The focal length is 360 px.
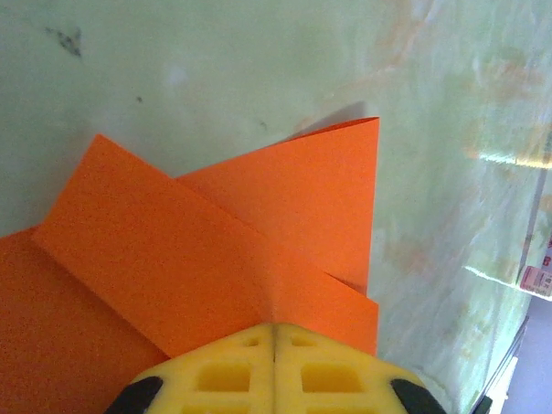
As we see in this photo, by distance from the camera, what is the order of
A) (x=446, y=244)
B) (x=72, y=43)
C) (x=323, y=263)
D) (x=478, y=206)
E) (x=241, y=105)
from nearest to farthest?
(x=72, y=43) → (x=241, y=105) → (x=323, y=263) → (x=446, y=244) → (x=478, y=206)

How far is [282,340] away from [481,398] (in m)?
0.48

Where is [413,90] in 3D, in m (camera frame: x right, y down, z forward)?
(0.044, -0.037, 0.115)

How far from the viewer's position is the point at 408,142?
12.2cm

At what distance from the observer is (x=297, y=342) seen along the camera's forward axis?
8.0 centimetres

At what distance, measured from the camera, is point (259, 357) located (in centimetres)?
7.1

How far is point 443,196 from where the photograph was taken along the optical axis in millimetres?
160

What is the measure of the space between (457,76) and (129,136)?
12.8cm

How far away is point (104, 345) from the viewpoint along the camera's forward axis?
6.1 cm

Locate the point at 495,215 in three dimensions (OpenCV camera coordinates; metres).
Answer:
(0.146, 0.005, 0.239)

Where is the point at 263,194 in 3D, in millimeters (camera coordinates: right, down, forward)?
(-3, -3, 78)

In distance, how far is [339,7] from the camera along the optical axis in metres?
0.08

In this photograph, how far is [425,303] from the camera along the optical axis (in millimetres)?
181

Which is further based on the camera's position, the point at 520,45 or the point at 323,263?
the point at 520,45

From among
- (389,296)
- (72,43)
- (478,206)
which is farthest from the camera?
(478,206)

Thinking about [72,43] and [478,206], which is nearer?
[72,43]

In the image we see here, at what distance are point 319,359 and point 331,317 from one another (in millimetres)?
41

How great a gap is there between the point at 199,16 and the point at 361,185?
0.06 meters

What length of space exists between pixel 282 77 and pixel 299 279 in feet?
0.16

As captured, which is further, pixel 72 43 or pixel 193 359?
pixel 193 359

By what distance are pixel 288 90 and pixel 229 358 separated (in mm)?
56

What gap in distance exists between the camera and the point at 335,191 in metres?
0.10

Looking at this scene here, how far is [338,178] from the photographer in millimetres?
94
